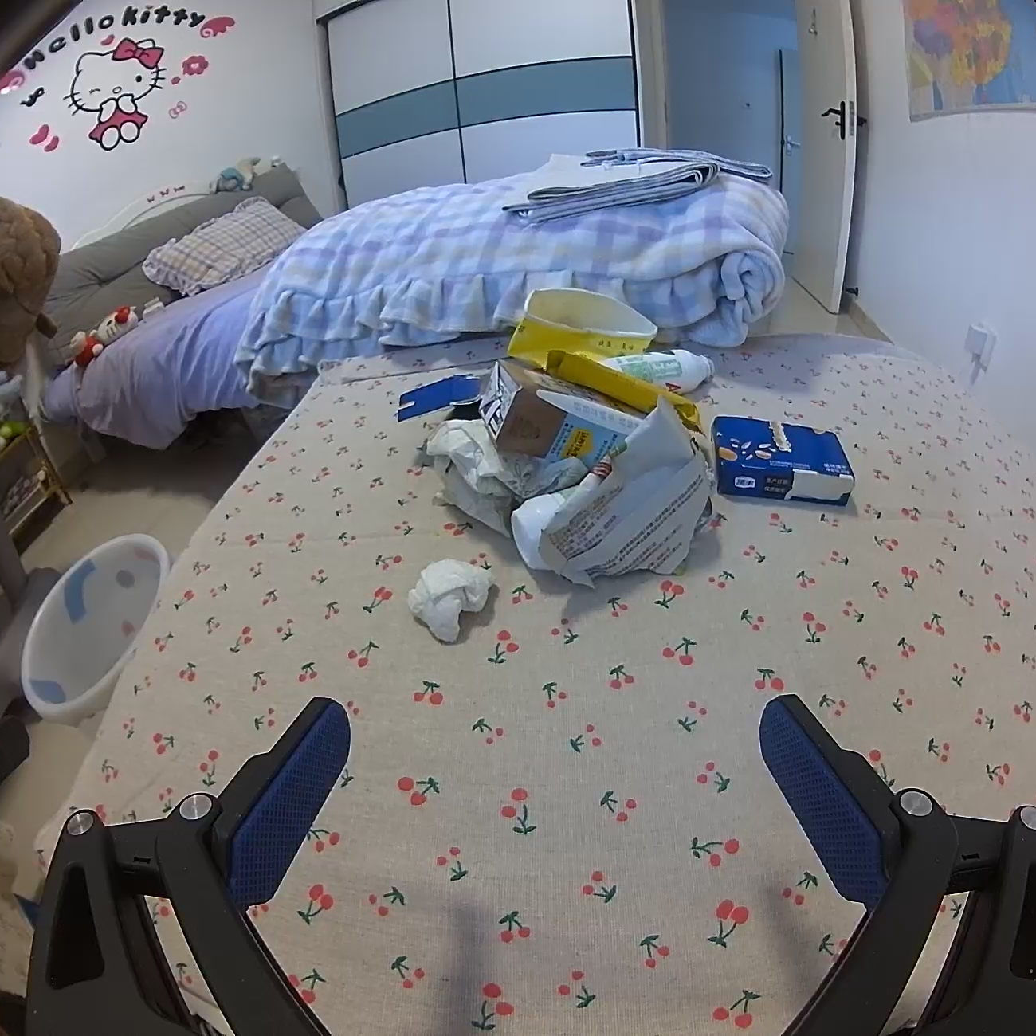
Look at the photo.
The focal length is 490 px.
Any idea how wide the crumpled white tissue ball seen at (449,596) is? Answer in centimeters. Approx. 3.1 centimeters
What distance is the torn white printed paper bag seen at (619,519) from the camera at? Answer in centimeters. Approx. 23.4 centimeters
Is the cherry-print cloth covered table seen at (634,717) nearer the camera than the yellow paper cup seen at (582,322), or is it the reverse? The cherry-print cloth covered table
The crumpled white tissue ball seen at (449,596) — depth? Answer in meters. Approx. 0.224 meters
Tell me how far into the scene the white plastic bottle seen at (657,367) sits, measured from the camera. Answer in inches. Approx. 14.5 inches
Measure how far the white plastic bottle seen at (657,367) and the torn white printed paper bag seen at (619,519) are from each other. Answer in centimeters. Approx. 19.7 centimeters
